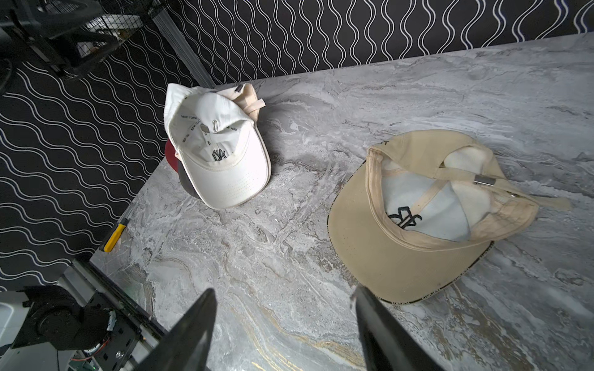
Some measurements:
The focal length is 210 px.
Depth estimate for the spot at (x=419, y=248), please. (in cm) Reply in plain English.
That's 29 cm.
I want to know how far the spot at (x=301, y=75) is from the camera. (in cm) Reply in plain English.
About 67 cm from the camera.
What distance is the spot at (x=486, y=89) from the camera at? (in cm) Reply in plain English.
40 cm.
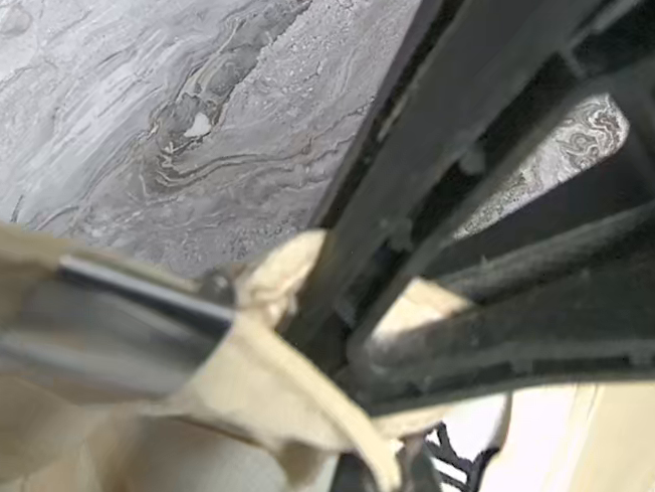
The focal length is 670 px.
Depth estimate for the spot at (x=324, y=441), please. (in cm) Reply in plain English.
That's 10 cm.
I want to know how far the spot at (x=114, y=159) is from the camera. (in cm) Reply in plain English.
About 53 cm from the camera.
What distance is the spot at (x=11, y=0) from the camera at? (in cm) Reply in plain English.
62 cm.
